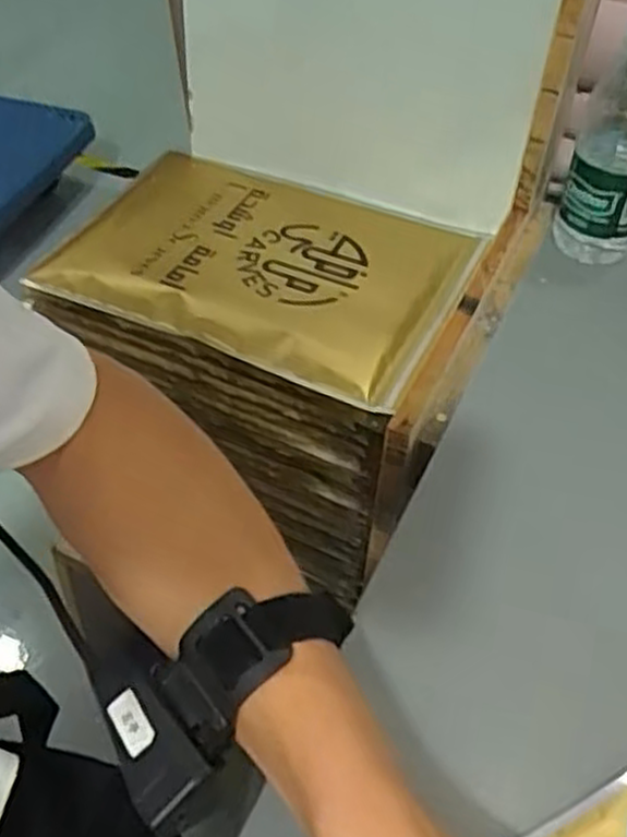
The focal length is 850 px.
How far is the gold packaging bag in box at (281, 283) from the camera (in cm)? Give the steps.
Endpoints: (25, 283), (483, 244)
True size ≈ 40.4 cm
Size in the image = √((483 - 25)² + (283 - 244)²) = 460 px
Depth = focal length × true size / size in the image = 850 × 40.4 / 460 = 74.7 cm
